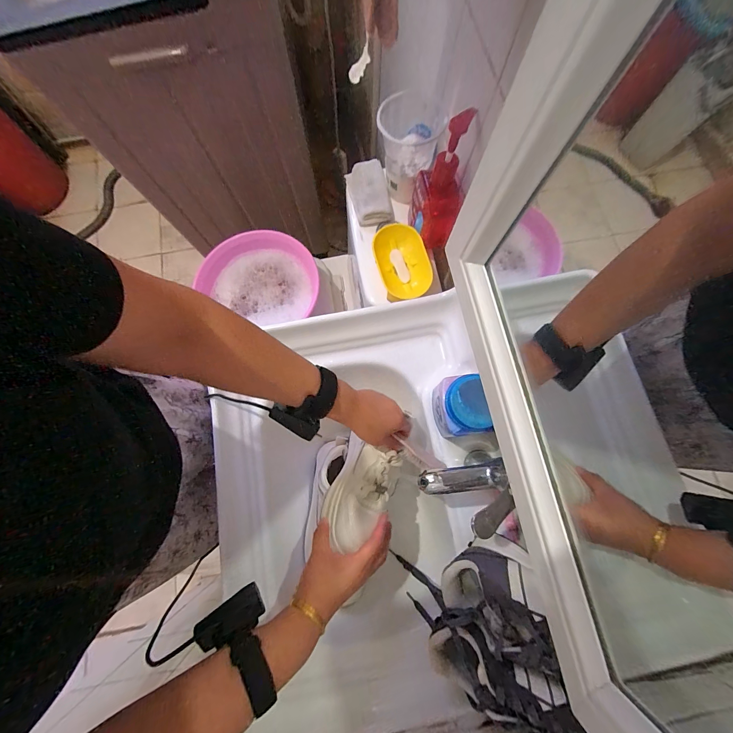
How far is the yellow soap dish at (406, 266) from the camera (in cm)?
58.2
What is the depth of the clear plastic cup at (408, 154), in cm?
58.5
